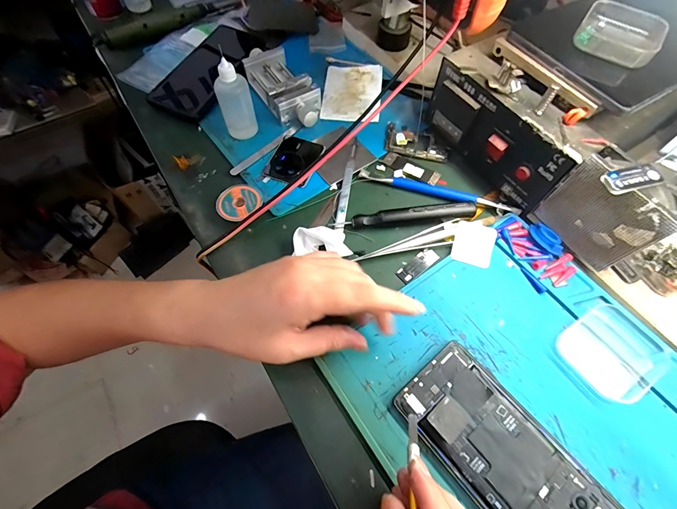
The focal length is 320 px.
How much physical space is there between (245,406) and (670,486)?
36.68 inches

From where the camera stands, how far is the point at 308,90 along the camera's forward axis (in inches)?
14.49

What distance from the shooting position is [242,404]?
955 mm

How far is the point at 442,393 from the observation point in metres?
0.248

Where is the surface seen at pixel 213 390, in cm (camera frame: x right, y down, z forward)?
(-36.8, 40.0, 95.1)

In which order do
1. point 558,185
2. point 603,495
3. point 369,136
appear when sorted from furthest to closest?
1. point 369,136
2. point 558,185
3. point 603,495

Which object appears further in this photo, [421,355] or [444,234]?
[444,234]

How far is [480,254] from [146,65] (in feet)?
1.552

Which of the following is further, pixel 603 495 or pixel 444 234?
pixel 444 234

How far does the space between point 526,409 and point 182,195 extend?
1.204 feet

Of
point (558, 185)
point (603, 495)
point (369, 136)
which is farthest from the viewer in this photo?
point (369, 136)

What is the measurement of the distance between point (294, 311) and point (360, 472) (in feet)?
0.421

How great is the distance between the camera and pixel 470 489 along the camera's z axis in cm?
22.1

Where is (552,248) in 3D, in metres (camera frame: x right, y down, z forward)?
(0.198, -0.005, 0.299)

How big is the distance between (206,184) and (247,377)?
766 millimetres

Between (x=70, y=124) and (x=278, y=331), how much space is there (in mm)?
879

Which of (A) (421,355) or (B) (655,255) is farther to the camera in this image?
(B) (655,255)

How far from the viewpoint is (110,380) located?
976 millimetres

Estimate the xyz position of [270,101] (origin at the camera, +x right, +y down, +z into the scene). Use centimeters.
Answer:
(-8.0, -17.9, 37.8)

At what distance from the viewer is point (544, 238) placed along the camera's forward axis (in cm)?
30.7

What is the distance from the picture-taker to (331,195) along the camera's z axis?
0.345m

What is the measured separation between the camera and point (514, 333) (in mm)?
277

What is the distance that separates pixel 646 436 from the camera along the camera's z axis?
242 mm
